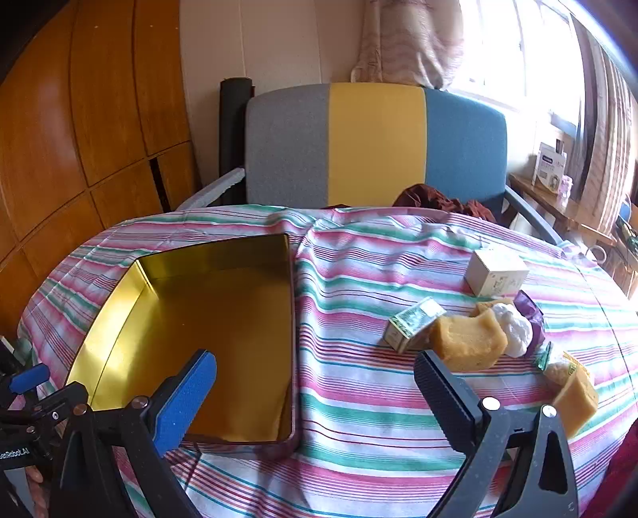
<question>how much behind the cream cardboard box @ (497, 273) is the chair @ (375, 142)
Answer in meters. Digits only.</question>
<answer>0.527</answer>
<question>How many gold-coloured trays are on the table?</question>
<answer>There is one gold-coloured tray.</answer>
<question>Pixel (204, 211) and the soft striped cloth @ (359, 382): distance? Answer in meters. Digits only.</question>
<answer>0.512</answer>
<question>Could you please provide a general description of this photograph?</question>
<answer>Black robotic grippers extend over a table covered with a striped cloth, on which a gold-coloured tray and an assortment of small items rest, with a multicoloured seat behind.</answer>
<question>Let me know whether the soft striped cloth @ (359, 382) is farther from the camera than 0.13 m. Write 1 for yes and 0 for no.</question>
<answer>1</answer>
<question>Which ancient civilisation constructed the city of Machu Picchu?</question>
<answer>The Inca civilisation</answer>
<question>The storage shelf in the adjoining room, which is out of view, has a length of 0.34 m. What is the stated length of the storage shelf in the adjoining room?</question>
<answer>0.34 m</answer>
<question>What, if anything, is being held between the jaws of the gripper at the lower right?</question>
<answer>Nothing appears to be held between its jaws.</answer>
